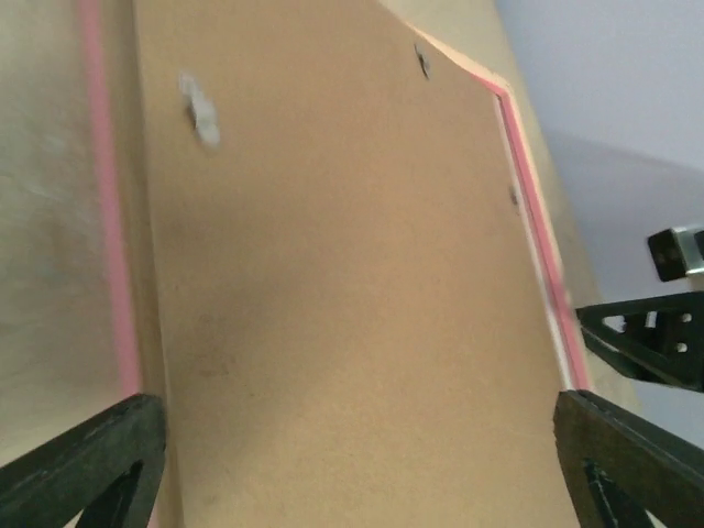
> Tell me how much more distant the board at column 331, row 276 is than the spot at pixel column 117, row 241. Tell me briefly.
by 0.057 m
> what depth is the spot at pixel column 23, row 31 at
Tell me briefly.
Somewhere near 0.143 m.
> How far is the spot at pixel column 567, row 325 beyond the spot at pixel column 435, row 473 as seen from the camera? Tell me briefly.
by 0.141 m
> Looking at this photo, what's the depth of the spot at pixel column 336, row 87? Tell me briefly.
Somewhere near 0.236 m.
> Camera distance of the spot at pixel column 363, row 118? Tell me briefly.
Depth: 0.246 m.
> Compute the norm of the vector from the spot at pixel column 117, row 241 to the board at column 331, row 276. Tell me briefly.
Just about 0.091 m.
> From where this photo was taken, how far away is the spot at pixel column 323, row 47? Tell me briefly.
Depth: 0.236 m.
